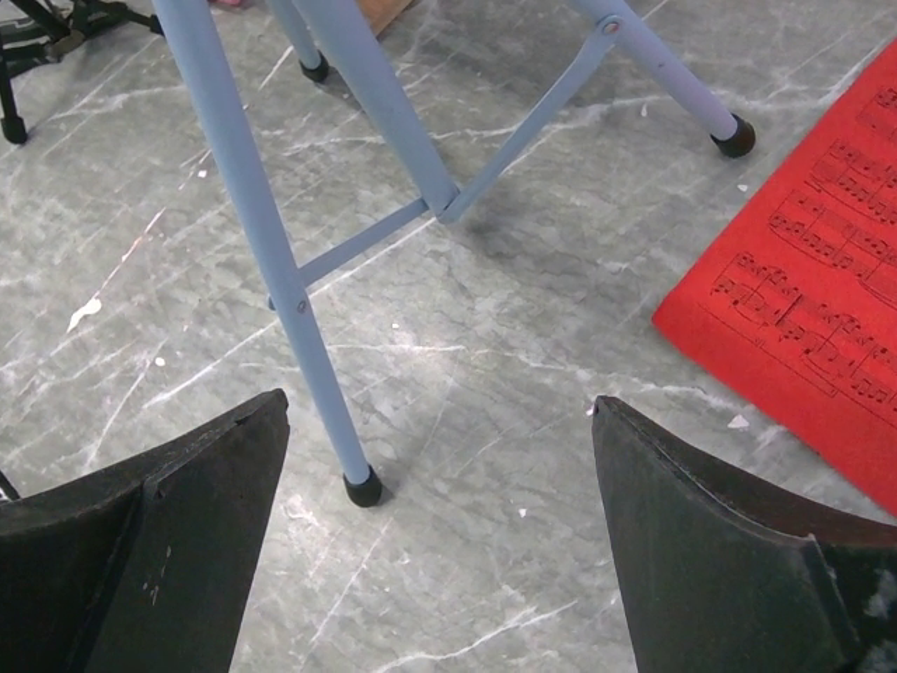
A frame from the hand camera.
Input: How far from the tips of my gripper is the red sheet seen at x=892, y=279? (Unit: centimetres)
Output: 28.8
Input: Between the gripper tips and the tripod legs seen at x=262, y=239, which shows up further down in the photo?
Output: the gripper tips
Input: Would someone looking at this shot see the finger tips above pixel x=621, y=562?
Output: yes
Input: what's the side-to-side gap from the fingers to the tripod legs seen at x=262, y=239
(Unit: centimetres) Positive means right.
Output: -6.3
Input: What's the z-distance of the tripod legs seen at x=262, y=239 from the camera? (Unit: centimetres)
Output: 21.0
